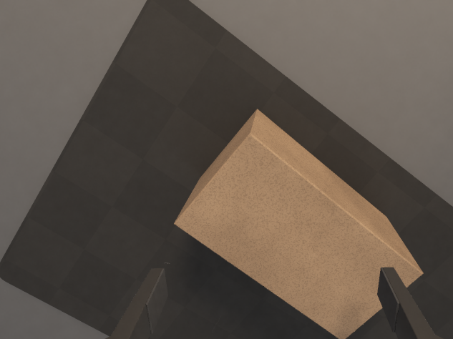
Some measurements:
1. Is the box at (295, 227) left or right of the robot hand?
Right.
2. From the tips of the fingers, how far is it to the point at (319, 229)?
1.8 inches.
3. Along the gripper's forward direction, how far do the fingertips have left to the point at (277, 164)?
1.4 inches.
